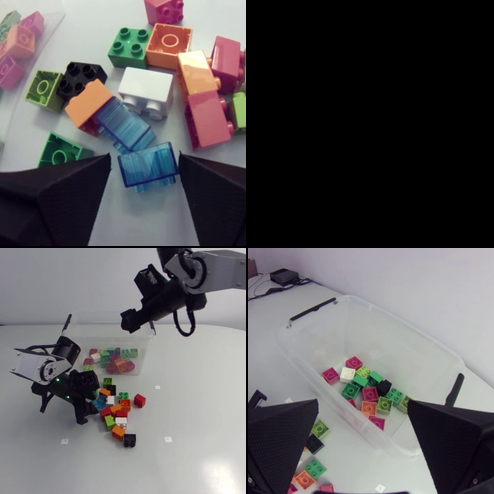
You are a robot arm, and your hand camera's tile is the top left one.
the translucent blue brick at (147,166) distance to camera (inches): 4.0
